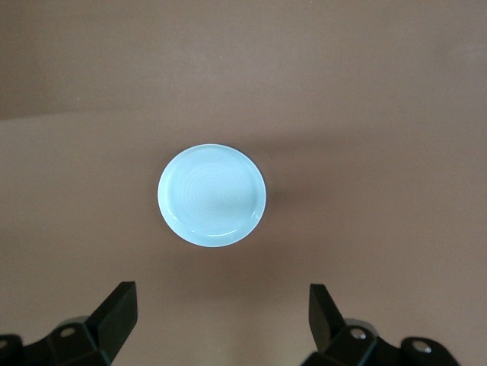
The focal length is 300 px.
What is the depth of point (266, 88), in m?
0.475
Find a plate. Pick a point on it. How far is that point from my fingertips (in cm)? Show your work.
Where the fingertips would meet: pixel (226, 291), depth ≈ 16.4 cm
Plate: pixel (211, 187), depth ≈ 51.2 cm
Forward = object depth − fingertip depth = 51.2 − 16.4 = 34.8 cm
Right of the fingertips ≈ -4.7 cm
Down from the fingertips ≈ -5.5 cm
Distance = √(forward² + right² + down²) = √(34.8² + (-4.7)² + (-5.5)²) = 35.5 cm
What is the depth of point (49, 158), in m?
0.496
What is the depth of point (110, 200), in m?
0.517
